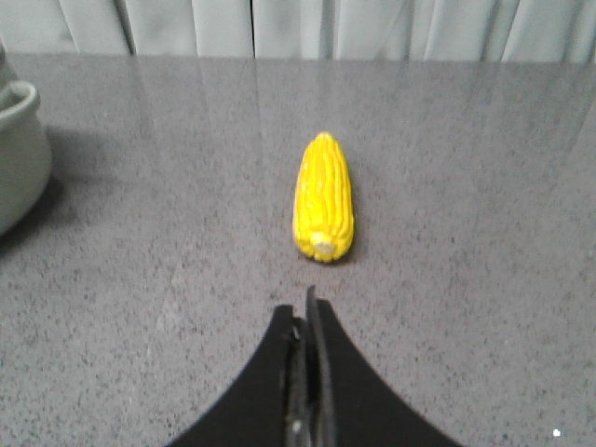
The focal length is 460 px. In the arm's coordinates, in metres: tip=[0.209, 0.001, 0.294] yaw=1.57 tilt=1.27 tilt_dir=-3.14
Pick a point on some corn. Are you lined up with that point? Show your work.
Corn: at (323, 218)
Spot straight below the gripper: below the picture
Error right in the picture ~ 0.014 m
Error up in the picture ~ 0.213 m
Picture right, in the arm's axes = (cos(yaw), sin(yaw)) = (cos(1.57), sin(1.57)) = (0.001, 1.000)
Picture up, in the arm's axes = (-sin(yaw), cos(yaw)) = (-1.000, 0.001)
Move = error right * picture right + error up * picture up = 0.014 * (0.001, 1.000) + 0.213 * (-1.000, 0.001) = (-0.213, 0.014) m
New position = tip + move = (0.209, 0.001) + (-0.213, 0.014) = (-0.004, 0.015) m
Length of the move = sqrt((-0.213)**2 + 0.014**2) = 0.213 m
Lined up (within 0.02 m)? 0.213 >= 0.02, so no
